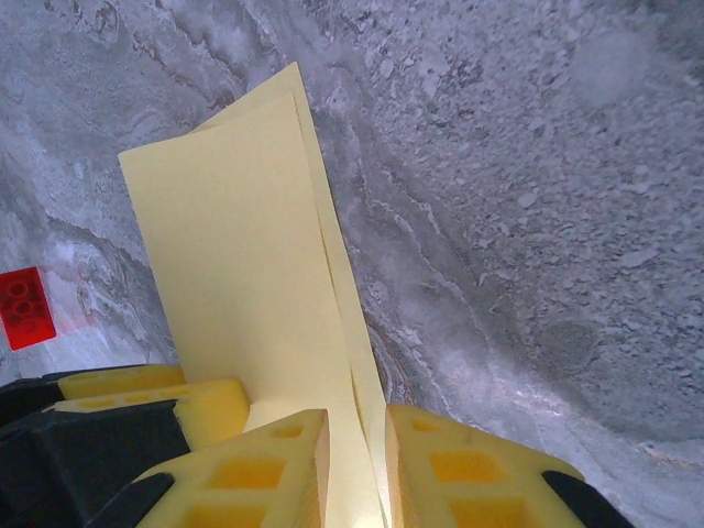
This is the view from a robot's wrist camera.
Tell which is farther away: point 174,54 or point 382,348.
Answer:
point 174,54
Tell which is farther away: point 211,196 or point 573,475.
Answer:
point 211,196
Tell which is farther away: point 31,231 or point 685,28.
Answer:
point 31,231
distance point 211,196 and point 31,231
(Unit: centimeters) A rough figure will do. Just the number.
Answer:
27
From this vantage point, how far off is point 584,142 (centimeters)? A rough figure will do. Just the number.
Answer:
8
